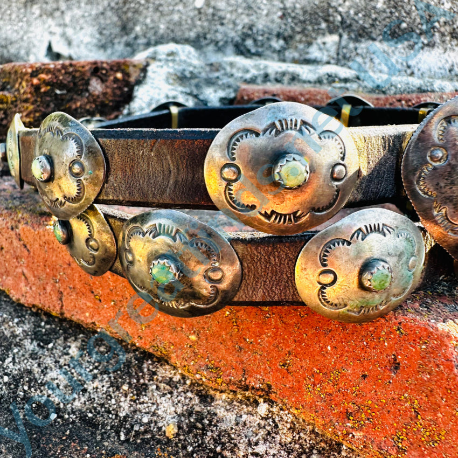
Input: What width must the gripper clear to close on the silver concho at (x=361, y=265)? I need it in mm. Return JSON.
Output: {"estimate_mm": 42}
Input: Estimate the distance from the camera to the silver concho at (x=361, y=265). I need it in mm. Return JSON.
Output: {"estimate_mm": 198}
Input: Estimate the distance from the camera to the brown leather strap at (x=184, y=165). I need it in mm. Return JSON.
Output: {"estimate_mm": 205}
Input: how wide the brown leather strap at (x=184, y=165) is? I need it in mm. Return JSON.
Output: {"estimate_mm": 25}
